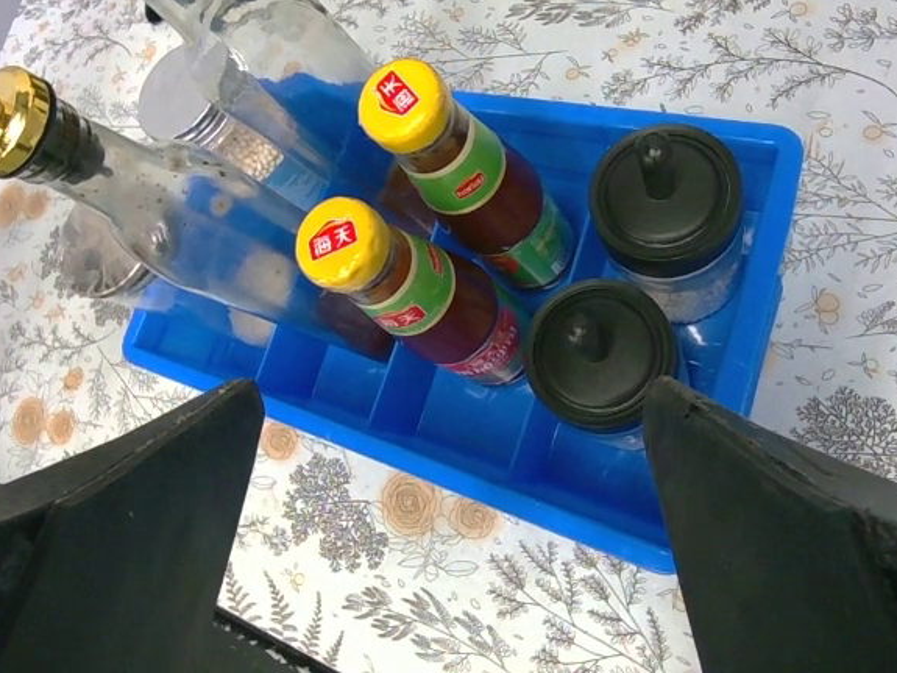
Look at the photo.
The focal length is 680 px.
Prompt: Which of the blue tray at <467, 434> and the grey-lidded jar at <663, 188> is closer to the fingertips of the robot arm?
A. the blue tray
B. the grey-lidded jar
Response: B

Prompt: How far do I need to slide sideways to line up with the bottle at <476, 180>?
Response: right: 10 mm

Prompt: How far does the camera sit from the bottle at <476, 180>?
A. 128 mm
B. 276 mm
C. 593 mm
D. 1274 mm
Response: B

